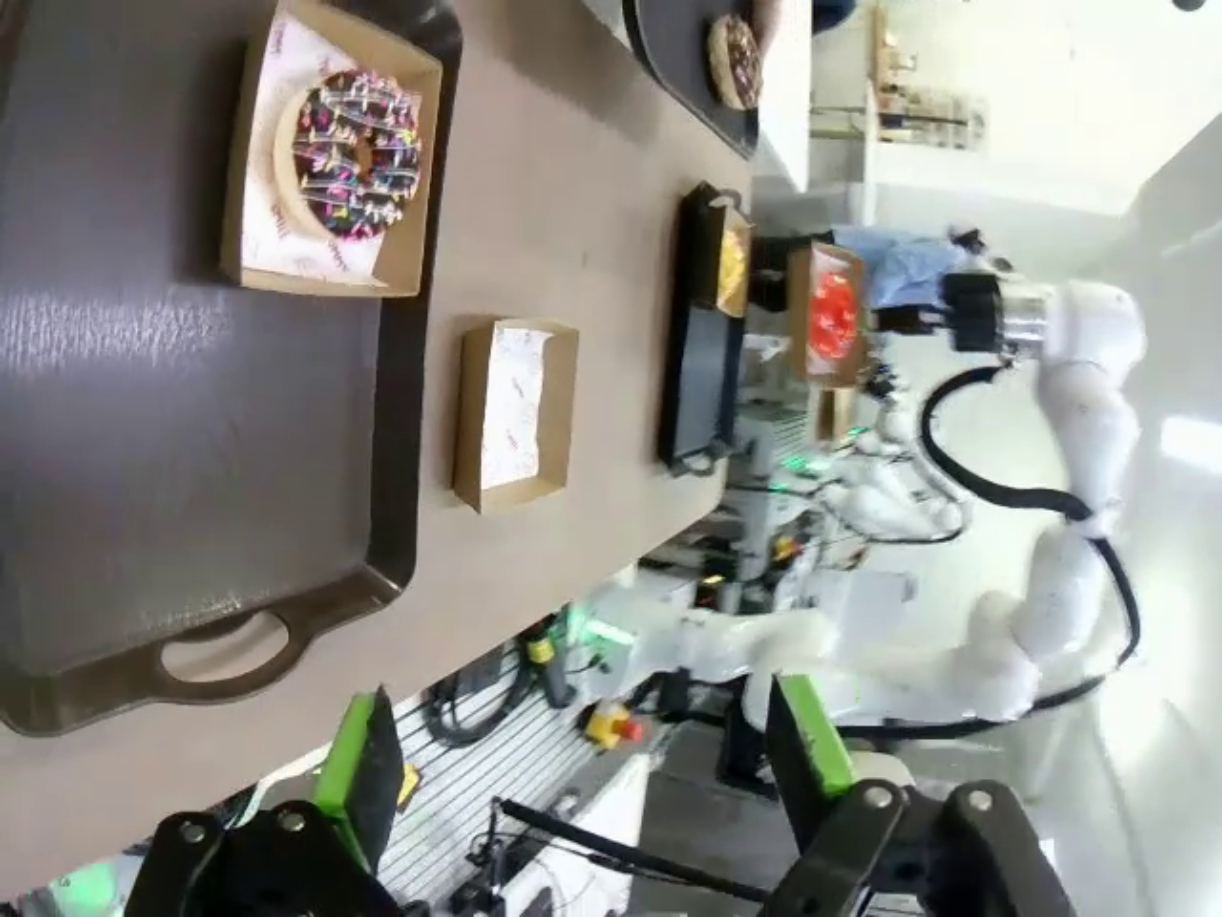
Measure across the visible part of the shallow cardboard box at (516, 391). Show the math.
Physical size ≈ 15.1 cm
Opposite edges: (510, 507), (521, 320)
Apparent size = √((521 - 510)² + (507 - 320)²) = 187 px
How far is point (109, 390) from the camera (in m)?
0.252
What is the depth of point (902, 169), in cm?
386.1
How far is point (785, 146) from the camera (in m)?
1.374
